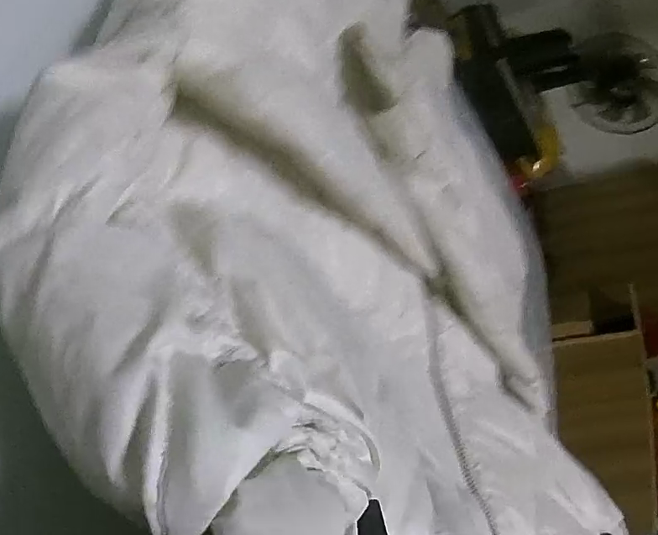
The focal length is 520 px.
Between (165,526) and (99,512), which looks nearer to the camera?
(165,526)

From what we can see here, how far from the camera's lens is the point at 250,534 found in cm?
7.8

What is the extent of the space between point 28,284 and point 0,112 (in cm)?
11.9

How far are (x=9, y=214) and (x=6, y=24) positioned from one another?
0.138m

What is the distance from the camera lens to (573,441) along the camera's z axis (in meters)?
1.696

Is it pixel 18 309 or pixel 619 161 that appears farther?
pixel 619 161

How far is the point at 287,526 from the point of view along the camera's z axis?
8.2 centimetres

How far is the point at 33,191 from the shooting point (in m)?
0.112

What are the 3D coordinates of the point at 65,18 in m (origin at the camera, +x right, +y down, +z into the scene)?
(-0.124, -0.129, 0.207)

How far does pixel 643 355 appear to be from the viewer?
65.82 inches

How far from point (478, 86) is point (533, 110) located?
297 millimetres

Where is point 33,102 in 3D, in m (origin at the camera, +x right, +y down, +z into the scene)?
(-0.080, -0.050, 0.121)

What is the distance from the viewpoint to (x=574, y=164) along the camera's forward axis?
2.423 meters

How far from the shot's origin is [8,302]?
0.103 metres

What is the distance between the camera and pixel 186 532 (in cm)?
7.9

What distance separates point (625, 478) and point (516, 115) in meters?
1.364

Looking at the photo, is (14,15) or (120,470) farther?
(14,15)

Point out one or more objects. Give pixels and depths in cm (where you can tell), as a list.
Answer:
- fan (617, 85): 165.3 cm
- white puffer jacket (258, 285)
